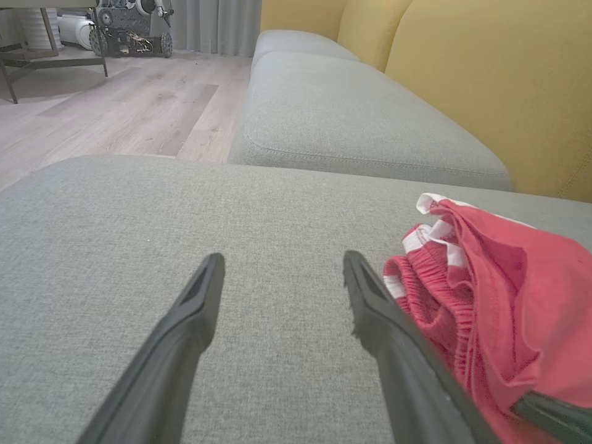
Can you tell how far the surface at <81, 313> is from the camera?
6.9 inches
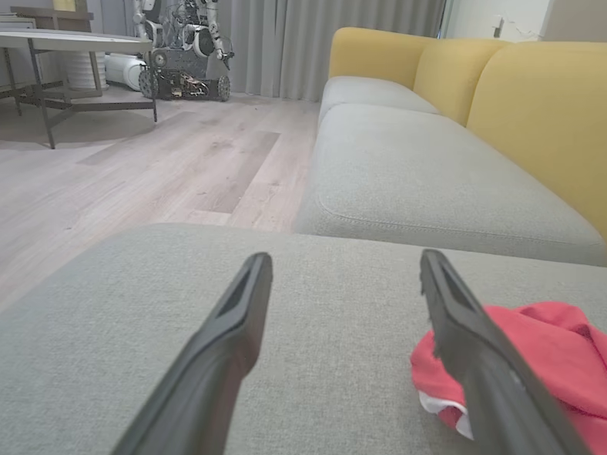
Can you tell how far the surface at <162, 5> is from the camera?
130.6 inches
